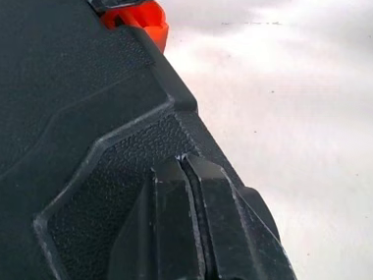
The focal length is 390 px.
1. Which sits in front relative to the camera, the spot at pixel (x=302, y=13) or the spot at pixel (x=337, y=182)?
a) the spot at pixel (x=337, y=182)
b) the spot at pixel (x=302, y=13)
a
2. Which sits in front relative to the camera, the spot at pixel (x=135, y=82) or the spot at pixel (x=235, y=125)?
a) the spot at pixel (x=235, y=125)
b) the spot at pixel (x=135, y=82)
b
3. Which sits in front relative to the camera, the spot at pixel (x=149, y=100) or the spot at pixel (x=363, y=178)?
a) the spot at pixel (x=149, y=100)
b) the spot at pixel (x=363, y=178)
a
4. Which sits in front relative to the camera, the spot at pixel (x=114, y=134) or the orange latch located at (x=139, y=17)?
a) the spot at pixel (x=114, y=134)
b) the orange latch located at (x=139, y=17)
a
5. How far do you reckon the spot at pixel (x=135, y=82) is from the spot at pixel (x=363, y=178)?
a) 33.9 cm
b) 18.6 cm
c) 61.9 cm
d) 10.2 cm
d
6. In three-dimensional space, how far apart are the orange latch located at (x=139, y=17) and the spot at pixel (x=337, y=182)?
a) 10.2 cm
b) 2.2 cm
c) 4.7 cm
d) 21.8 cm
a
